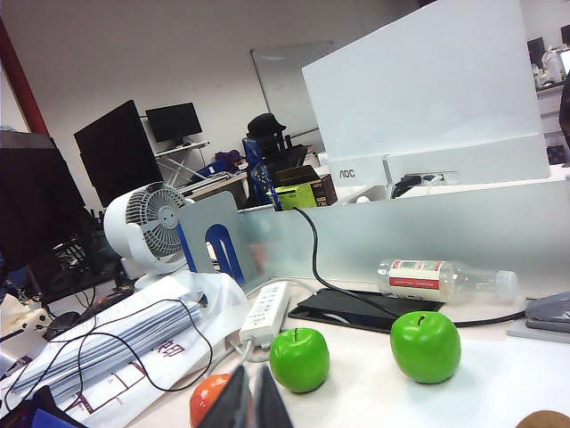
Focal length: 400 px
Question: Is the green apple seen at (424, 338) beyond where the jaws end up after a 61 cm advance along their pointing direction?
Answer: nope

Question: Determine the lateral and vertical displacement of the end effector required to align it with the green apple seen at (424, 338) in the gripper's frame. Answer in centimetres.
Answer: right: 15.4 cm and down: 27.6 cm

